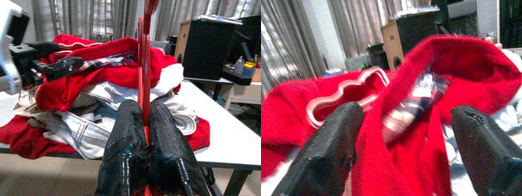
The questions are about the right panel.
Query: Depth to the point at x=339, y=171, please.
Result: I'd estimate 67 mm.
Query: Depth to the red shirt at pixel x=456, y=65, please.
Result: I'd estimate 198 mm.
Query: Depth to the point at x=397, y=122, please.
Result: I'd estimate 155 mm.
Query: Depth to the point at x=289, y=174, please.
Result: I'd estimate 55 mm.
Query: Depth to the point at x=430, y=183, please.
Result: I'd estimate 122 mm.
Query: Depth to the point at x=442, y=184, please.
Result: I'd estimate 118 mm.
